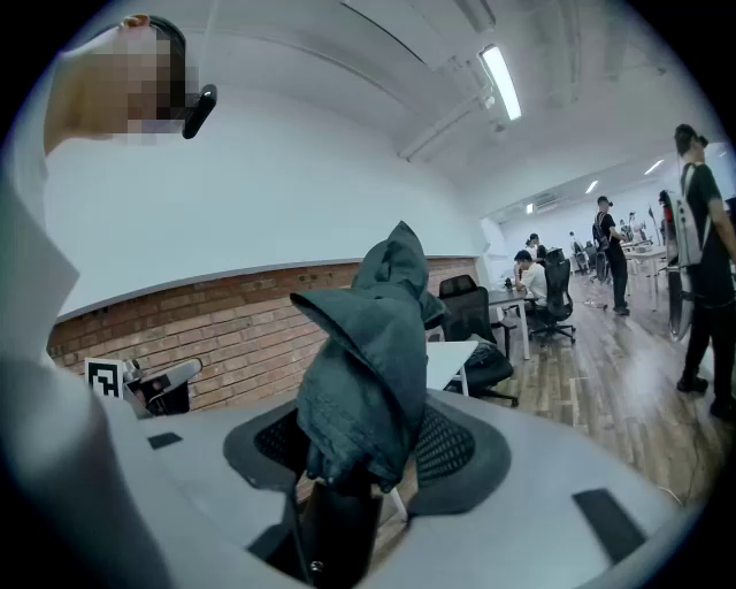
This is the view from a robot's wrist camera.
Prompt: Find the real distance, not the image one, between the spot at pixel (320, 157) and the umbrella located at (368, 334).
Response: 143.1 centimeters

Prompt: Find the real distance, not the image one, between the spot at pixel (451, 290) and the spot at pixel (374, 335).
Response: 163.1 centimeters

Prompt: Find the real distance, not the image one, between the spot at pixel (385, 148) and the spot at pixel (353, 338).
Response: 227.2 centimeters

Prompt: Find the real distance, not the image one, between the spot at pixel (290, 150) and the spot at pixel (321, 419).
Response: 140.0 centimeters

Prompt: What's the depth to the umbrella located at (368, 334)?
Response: 8.1 centimeters

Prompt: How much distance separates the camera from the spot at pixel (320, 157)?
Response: 101.4 centimeters

